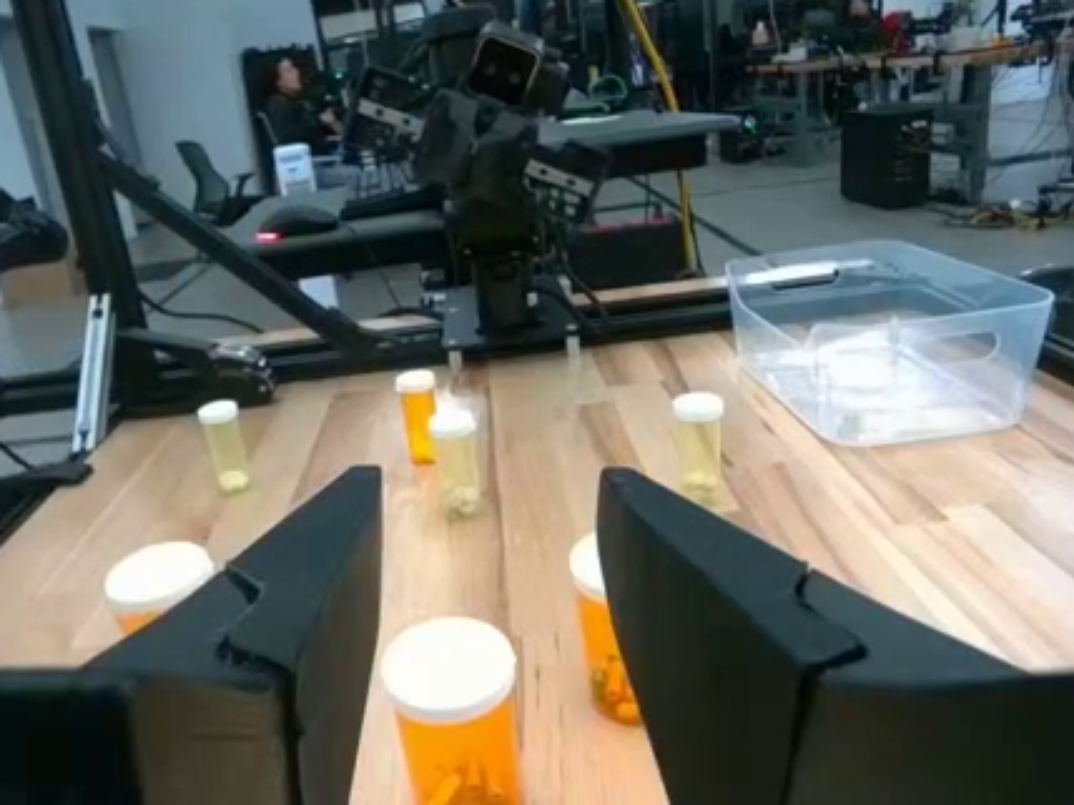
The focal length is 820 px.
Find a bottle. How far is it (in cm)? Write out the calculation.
Pixel: (219, 415)
Endpoints: (216, 401), (233, 492)
Apparent size = sqrt((233 - 216)**2 + (492 - 401)**2) = 93 px
Actual size ~ 6.5 cm
Distance from the camera = focal length * actual size / apparent size = 820 * 6.5 / 93 = 57.3 cm
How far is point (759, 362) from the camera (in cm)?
59.3
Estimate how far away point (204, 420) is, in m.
0.567
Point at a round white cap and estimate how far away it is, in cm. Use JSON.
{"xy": [706, 412], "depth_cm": 44.4}
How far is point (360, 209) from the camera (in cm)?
119.2
